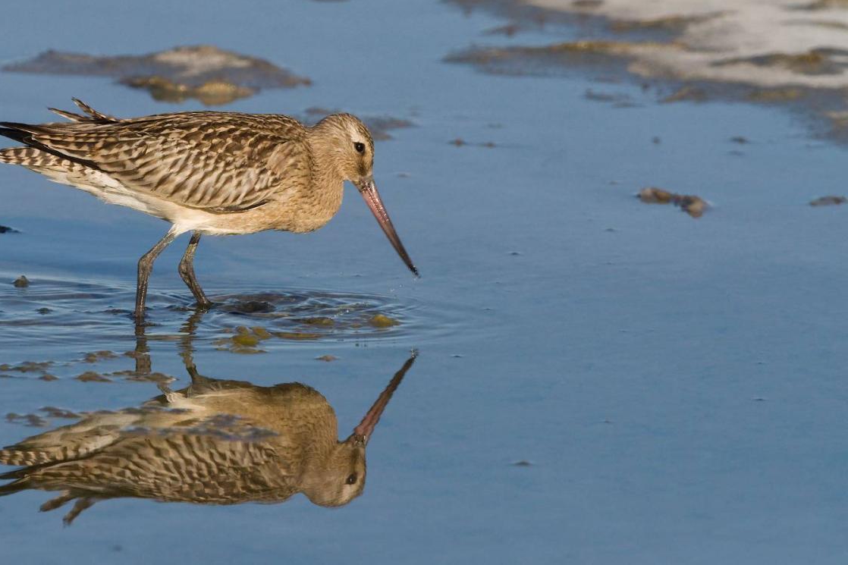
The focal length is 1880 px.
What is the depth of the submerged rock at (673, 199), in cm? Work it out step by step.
Opposite edges: (639, 190), (707, 210)
Actual size ~ 36.7 cm
Apparent size = sqrt((707 - 639)**2 + (210 - 190)**2) = 71 px
Distance from the camera = focal length * actual size / apparent size = 1880 * 36.7 / 71 = 971.8 cm
